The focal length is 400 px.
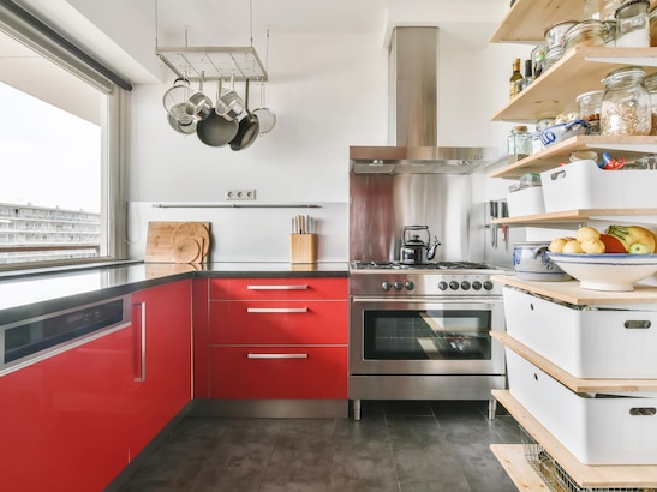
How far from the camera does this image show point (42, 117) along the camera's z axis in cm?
212

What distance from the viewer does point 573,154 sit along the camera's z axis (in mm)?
1239

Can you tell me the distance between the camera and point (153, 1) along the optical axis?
8.33 feet

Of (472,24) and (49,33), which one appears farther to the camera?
(472,24)

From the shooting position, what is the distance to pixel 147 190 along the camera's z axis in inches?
117

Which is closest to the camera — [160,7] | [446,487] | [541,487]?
[541,487]

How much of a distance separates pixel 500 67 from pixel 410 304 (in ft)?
5.99

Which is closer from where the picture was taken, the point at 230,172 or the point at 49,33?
the point at 49,33

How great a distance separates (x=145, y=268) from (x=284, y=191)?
110 cm

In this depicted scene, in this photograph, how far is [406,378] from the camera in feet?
7.71

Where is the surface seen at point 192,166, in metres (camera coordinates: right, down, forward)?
(-1.02, -0.60, 2.97)

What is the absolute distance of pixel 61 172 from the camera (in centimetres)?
231

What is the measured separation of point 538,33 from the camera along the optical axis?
154 centimetres

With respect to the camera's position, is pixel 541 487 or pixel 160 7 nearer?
pixel 541 487

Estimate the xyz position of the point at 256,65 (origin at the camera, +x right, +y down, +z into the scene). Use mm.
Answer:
(-496, -1243, 2718)

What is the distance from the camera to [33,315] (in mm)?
1072

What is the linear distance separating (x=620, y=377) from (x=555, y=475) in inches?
19.7

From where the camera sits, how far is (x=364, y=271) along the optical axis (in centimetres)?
230

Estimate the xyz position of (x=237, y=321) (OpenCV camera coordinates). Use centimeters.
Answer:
(-53, 43, 229)

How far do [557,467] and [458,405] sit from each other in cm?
121

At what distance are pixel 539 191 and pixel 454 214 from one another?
160 centimetres

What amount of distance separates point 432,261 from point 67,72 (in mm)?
2651

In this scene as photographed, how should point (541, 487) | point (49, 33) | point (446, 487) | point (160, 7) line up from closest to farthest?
1. point (541, 487)
2. point (446, 487)
3. point (49, 33)
4. point (160, 7)
